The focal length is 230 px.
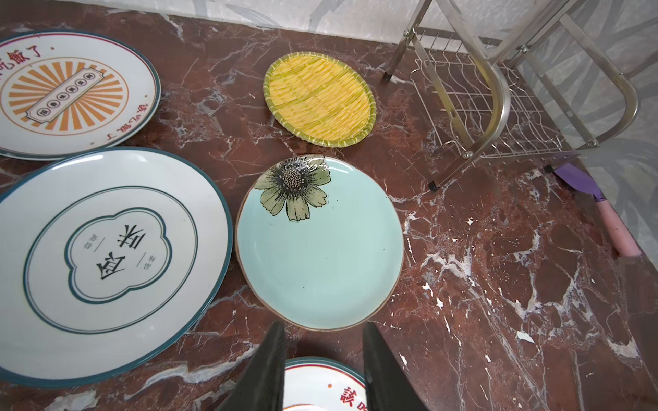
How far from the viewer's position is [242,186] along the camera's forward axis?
290 millimetres

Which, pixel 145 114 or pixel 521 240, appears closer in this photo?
pixel 145 114

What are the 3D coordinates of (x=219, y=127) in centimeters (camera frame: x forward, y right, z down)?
(31.3, -14.7, -9.7)

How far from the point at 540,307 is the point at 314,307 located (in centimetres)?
34.4

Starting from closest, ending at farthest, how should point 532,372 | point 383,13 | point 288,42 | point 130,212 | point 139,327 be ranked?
1. point 139,327
2. point 130,212
3. point 532,372
4. point 288,42
5. point 383,13

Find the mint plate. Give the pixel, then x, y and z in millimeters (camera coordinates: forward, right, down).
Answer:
[320, 256], at (275, -8, 58)

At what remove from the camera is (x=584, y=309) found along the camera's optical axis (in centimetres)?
36.1

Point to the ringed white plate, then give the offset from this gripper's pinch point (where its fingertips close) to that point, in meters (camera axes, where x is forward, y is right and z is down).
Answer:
(106, 249), offset (0.127, -0.212, -0.010)

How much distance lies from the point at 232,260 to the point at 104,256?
0.11 metres

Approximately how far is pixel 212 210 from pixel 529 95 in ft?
2.56

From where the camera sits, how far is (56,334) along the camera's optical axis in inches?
7.37

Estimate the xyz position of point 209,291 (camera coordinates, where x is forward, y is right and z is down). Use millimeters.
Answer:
(216, -111, 76)

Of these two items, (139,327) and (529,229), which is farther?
(529,229)

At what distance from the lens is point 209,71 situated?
13.60 inches

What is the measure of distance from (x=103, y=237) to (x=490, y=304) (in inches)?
18.27

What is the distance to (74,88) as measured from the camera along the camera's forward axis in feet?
0.89

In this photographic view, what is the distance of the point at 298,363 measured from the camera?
213mm

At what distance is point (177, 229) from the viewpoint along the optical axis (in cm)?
24.5

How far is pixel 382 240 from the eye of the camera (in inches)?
11.73
